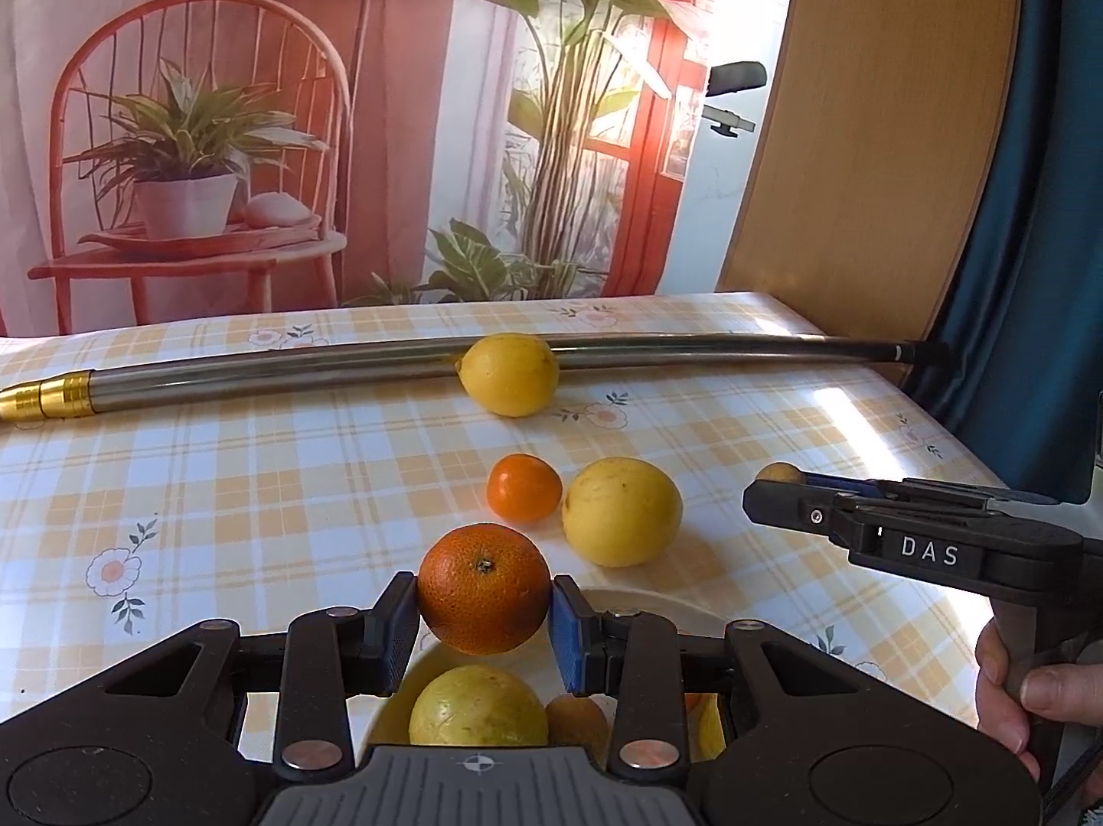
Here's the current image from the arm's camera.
Operator: Which of the lemon at column 510, row 375 and the yellow fruit at column 478, row 707 is at the greater distance from the camera?
Robot: It's the lemon.
Operator: Find the true width of the orange at column 484, row 588.
Robot: Somewhere near 3.4 cm.
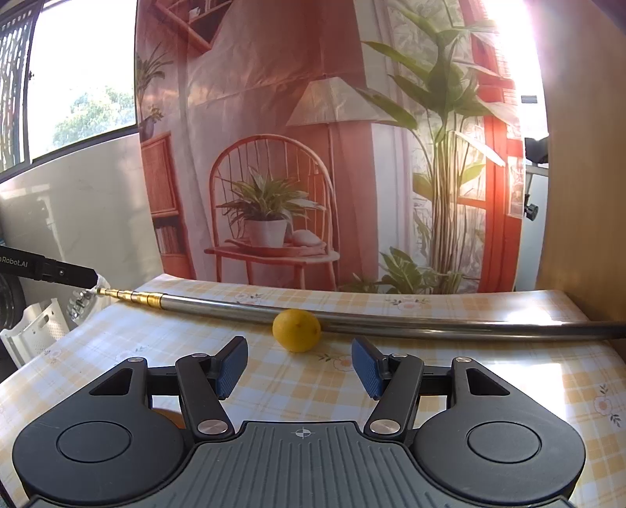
Operator: Find the true width of the lone lemon at column 296, row 330.
Robot: Somewhere near 5.5 cm.
